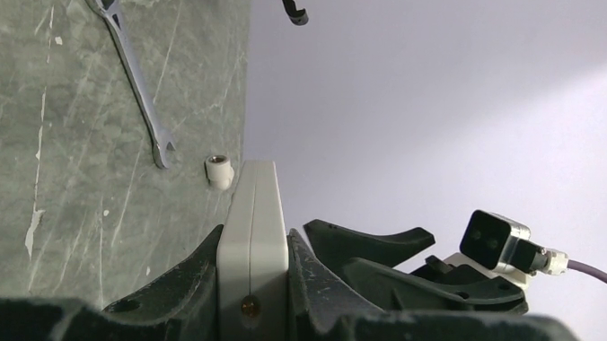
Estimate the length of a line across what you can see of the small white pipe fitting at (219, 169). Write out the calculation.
Physical size ≈ 5.4 cm
Opposite edges: (215, 155), (225, 188)
Size in the image = √((225 − 215)² + (188 − 155)²) = 34 px
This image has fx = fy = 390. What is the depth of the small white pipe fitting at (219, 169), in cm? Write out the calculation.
Distance from the camera = focal length × physical size ÷ size in the image = 390 × 5.4 ÷ 34 = 61.9 cm
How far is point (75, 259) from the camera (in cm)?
30.0
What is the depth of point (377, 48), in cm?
85.9
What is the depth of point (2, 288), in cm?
23.1
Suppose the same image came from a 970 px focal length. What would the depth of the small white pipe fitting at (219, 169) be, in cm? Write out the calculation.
Distance from the camera = focal length × physical size ÷ size in the image = 970 × 5.4 ÷ 34 = 154.1 cm
